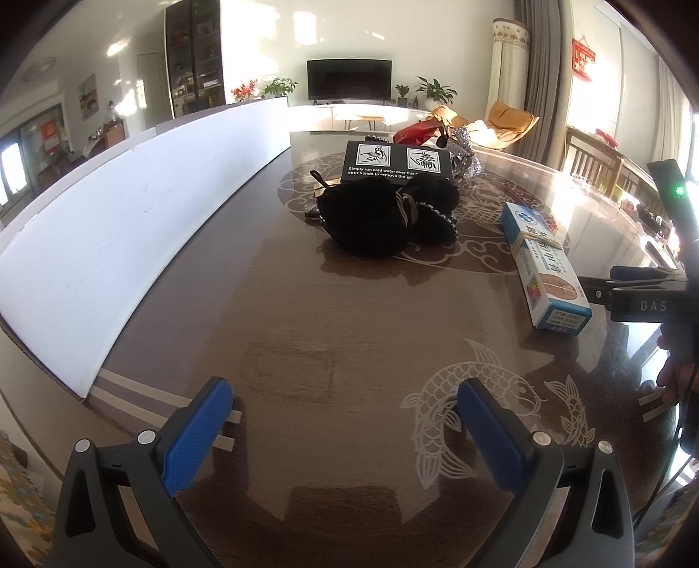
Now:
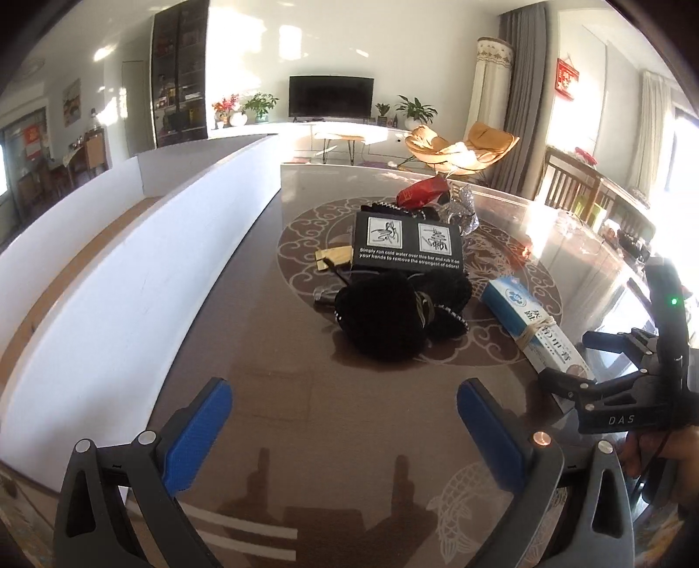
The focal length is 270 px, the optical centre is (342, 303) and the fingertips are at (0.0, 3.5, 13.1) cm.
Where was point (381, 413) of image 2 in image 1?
[358, 300]
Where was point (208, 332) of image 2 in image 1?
[206, 242]
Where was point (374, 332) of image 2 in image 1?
[355, 225]
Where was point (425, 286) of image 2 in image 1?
[408, 190]
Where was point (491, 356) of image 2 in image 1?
[486, 265]
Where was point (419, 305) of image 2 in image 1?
[399, 201]
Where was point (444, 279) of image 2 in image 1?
[426, 180]
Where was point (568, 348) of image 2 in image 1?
[565, 269]
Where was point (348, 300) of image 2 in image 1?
[329, 199]
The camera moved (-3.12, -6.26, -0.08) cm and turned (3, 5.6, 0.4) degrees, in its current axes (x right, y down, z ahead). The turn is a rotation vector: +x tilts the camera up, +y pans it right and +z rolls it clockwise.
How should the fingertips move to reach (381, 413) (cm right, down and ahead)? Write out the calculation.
In image 1: (358, 300)
Lens distortion: too large to triangulate
Estimated depth: about 15.8 cm
Right of the camera: about 2.4 cm
Down from the camera: about 6.9 cm
From the fingertips = (right, down, depth) - fingertips = (2.4, 6.9, 15.8) - (0.0, 3.5, 13.1) = (2.4, 3.4, 2.7) cm
Would the fingertips close on that exact spot? no
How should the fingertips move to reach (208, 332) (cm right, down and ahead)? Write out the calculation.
In image 1: (206, 242)
Lens distortion: too large to triangulate
Estimated depth: about 19.6 cm
Right of the camera: about -10.7 cm
Down from the camera: about 2.3 cm
From the fingertips = (right, down, depth) - fingertips = (-10.7, 2.3, 19.6) - (0.0, 3.5, 13.1) = (-10.7, -1.2, 6.5) cm
Would the fingertips close on that exact spot? no
